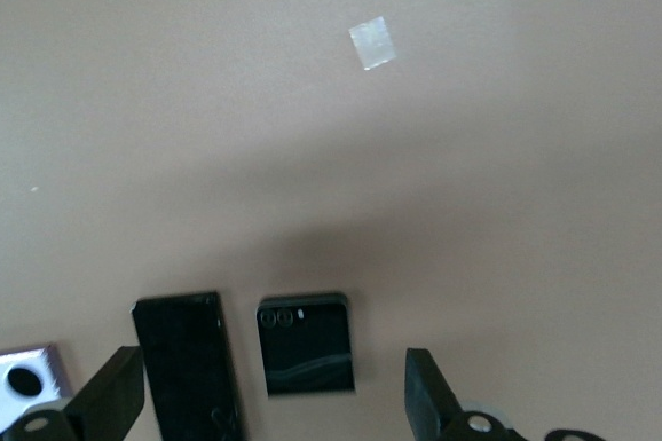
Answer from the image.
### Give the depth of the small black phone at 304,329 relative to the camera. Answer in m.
~0.344 m

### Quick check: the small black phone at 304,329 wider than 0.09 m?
no

